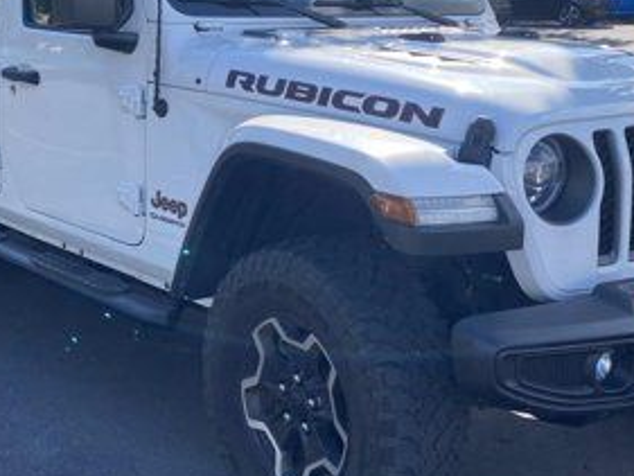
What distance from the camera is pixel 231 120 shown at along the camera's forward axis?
11.6 ft

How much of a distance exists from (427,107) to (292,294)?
2.15ft

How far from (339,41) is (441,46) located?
37 cm

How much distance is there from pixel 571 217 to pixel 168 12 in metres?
1.60

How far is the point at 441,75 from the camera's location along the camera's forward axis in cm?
325

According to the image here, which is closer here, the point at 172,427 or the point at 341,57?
the point at 341,57

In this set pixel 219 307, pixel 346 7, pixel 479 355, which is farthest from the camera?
pixel 346 7

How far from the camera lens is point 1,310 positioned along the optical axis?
18.2ft

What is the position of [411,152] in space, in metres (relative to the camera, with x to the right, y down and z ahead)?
(0.25, -0.23, 2.90)

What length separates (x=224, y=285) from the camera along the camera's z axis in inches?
133

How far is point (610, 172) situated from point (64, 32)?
2195 millimetres

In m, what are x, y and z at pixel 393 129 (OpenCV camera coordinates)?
(0.22, -0.31, 3.14)

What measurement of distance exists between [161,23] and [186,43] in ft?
0.38

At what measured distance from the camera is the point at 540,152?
9.96 feet

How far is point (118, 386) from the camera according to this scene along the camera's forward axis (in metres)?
4.62

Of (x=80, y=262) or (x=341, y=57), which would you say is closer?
(x=341, y=57)

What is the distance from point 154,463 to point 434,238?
168cm

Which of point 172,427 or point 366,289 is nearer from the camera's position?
point 366,289

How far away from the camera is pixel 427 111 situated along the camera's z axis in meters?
3.09

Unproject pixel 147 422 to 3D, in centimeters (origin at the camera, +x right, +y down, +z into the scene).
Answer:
(-66, 72, 427)

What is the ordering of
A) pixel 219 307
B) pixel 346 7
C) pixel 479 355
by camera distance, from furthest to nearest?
pixel 346 7
pixel 219 307
pixel 479 355

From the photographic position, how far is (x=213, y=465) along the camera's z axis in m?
3.93

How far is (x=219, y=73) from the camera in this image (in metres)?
3.58
